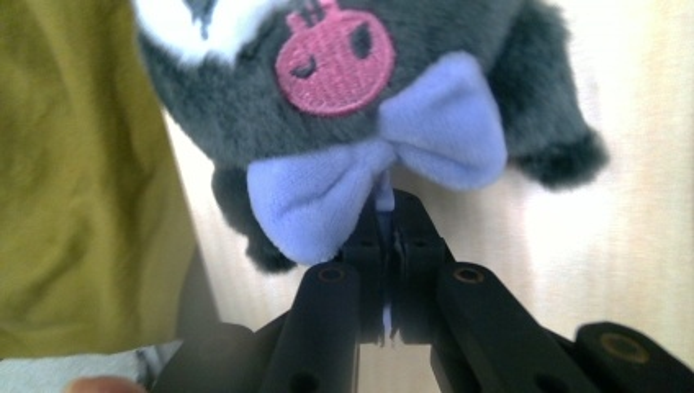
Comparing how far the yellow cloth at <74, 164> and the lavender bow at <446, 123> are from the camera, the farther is the yellow cloth.
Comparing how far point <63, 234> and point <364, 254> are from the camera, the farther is point <63, 234>.
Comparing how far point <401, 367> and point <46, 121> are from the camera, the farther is point <46, 121>.
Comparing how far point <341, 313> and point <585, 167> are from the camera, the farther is point <585, 167>.
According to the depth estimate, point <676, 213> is 9.0 centimeters from the camera.
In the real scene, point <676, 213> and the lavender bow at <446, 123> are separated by 7.5 centimeters, point to point.
